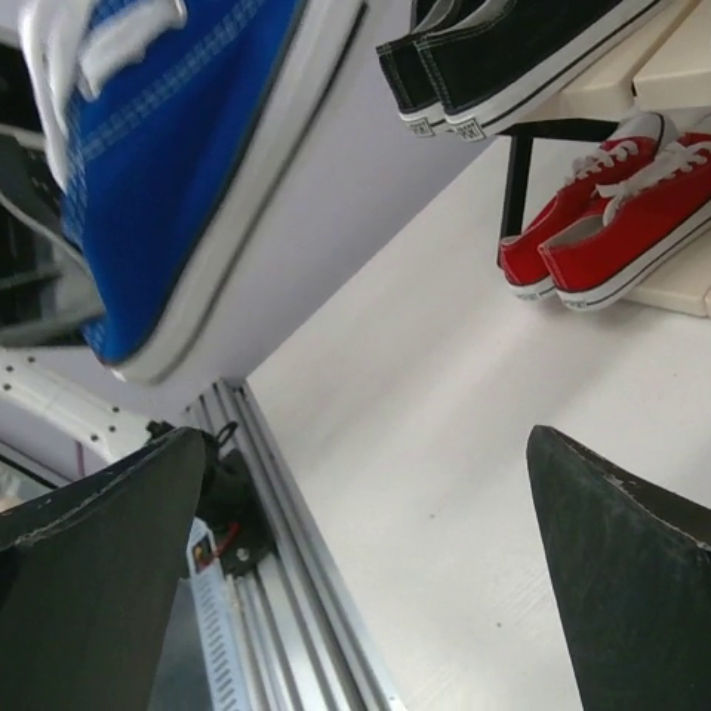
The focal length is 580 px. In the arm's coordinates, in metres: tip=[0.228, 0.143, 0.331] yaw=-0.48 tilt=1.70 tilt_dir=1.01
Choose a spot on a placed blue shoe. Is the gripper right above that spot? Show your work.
Placed blue shoe: at (177, 104)
Spot straight below the gripper: below the image
Offset right in the image ≈ -0.023 m
Offset up in the image ≈ 0.098 m
Image right, in the arm's axes = (cos(yaw), sin(yaw)) = (cos(-0.48), sin(-0.48)) = (0.887, -0.462)
Image up, in the arm's axes = (-sin(yaw), cos(yaw)) = (0.462, 0.887)
Move = offset right × image right + offset up × image up = -0.023 × (0.887, -0.462) + 0.098 × (0.462, 0.887) = (0.025, 0.098) m
Target = tip + move = (0.228, 0.143) + (0.025, 0.098) = (0.253, 0.241) m
Distance to move = √(0.025² + 0.098²) = 0.101 m
Lined up (within 0.02 m)? 0.101 ≥ 0.02, so no
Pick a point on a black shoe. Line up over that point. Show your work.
Black shoe: at (499, 62)
Spot straight below the gripper: below the image
Offset right in the image ≈ 0.077 m
Offset up in the image ≈ 0.314 m
Image right, in the arm's axes = (cos(yaw), sin(yaw)) = (cos(-0.48), sin(-0.48)) = (0.887, -0.462)
Image up, in the arm's axes = (-sin(yaw), cos(yaw)) = (0.462, 0.887)
Move = offset right × image right + offset up × image up = 0.077 × (0.887, -0.462) + 0.314 × (0.462, 0.887) = (0.213, 0.243) m
Target = tip + move = (0.228, 0.143) + (0.213, 0.243) = (0.441, 0.386) m
Distance to move = √(0.213² + 0.243²) = 0.323 m
Lined up already (within 0.02 m)? 0.323 ≥ 0.02, so no
